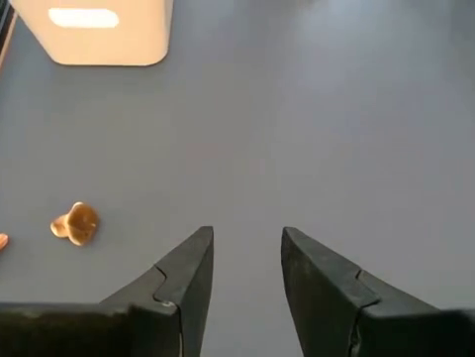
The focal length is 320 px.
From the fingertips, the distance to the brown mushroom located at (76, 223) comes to 6.8 inches.
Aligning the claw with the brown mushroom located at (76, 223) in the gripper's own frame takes 4.6 inches to the left and 2.1 inches down.
